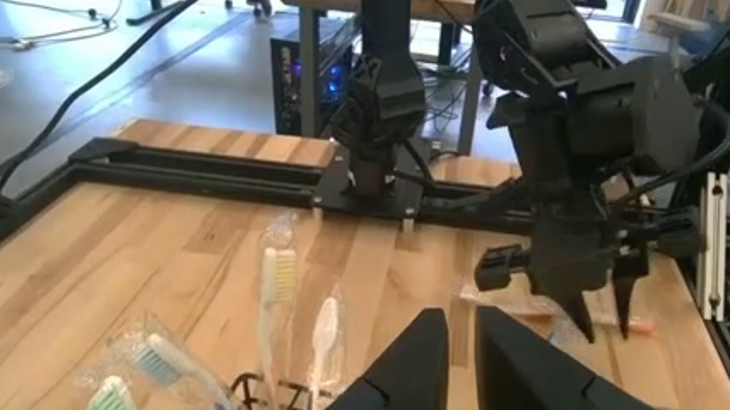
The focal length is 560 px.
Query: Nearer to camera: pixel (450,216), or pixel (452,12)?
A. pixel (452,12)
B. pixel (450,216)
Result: B
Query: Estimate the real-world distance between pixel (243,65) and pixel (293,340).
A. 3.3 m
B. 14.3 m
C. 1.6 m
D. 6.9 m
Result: A
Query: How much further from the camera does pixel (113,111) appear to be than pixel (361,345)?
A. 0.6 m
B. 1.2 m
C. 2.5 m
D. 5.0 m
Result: C
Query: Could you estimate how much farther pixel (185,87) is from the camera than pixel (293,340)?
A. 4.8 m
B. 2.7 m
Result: B
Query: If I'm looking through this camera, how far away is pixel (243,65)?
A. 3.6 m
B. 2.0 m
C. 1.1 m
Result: A
